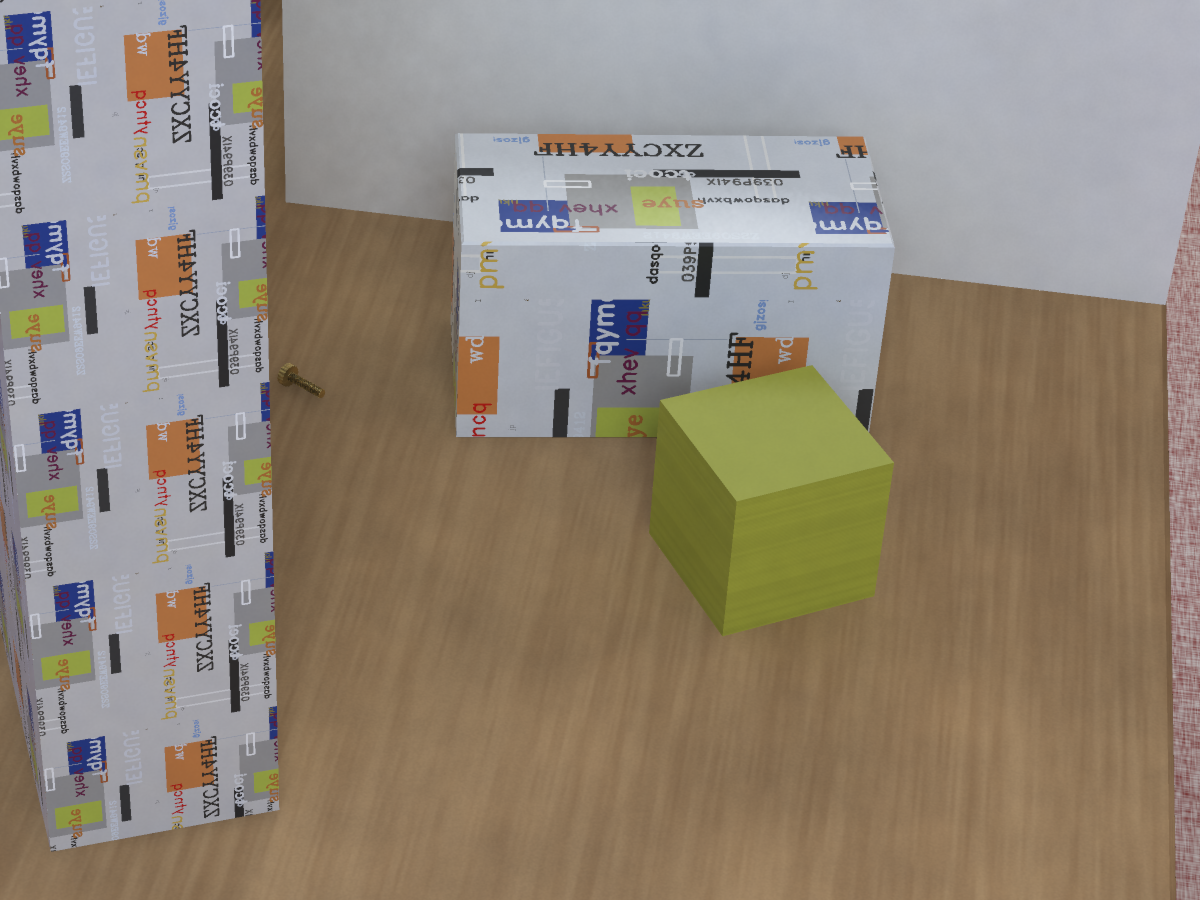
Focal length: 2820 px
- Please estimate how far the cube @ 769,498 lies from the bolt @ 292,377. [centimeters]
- It's about 18.0 cm.
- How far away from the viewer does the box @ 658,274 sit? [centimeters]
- About 83.5 cm.
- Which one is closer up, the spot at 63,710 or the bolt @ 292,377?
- That's the spot at 63,710.
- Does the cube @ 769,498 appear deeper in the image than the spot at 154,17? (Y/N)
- Y
